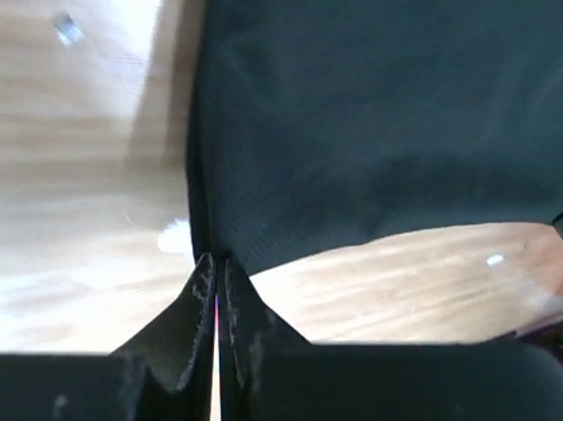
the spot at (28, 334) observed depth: 0.165 meters.
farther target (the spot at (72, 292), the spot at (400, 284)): The spot at (400, 284).
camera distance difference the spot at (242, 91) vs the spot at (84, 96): 0.022 meters.
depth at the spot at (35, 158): 0.133 meters.
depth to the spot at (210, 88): 0.147 meters.
